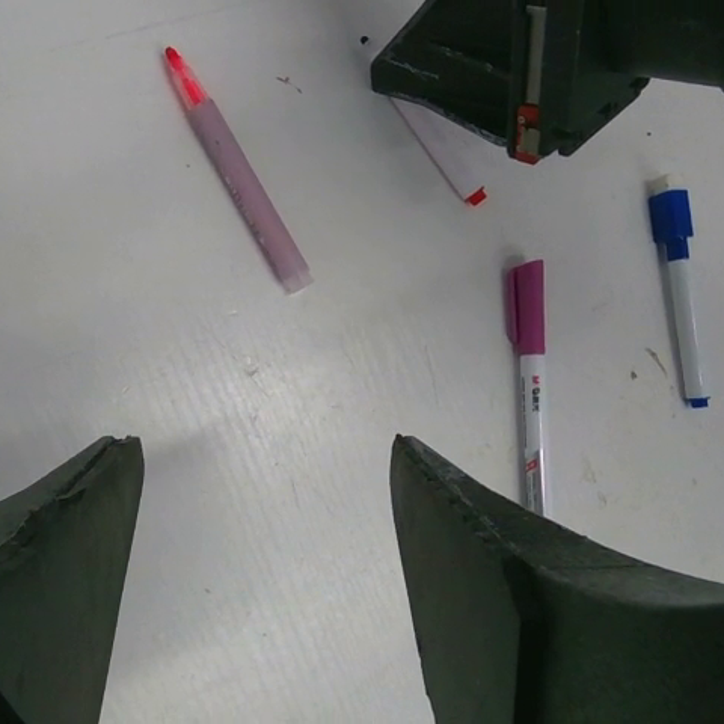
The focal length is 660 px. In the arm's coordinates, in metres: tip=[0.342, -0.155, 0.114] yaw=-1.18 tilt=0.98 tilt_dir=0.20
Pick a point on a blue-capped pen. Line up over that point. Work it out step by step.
Blue-capped pen: pixel (671, 204)
Where the gripper would land: (196, 438)
Gap right in the picture ≈ 0.224 m
Gap up in the picture ≈ 0.108 m
Picture right, in the arm's axes = (cos(yaw), sin(yaw)) = (cos(-1.18), sin(-1.18)) = (0.381, -0.925)
Picture up, in the arm's axes = (-sin(yaw), cos(yaw)) = (0.925, 0.381)
Move = gap right × picture right + gap up × picture up = 0.224 × (0.381, -0.925) + 0.108 × (0.925, 0.381) = (0.185, -0.166) m
Goal = tip + move = (0.342, -0.155) + (0.185, -0.166) = (0.527, -0.321) m
Distance to move = √(0.185² + (-0.166)²) = 0.249 m
Lined up before moving (within 0.02 m)? 0.249 ≥ 0.02, so no
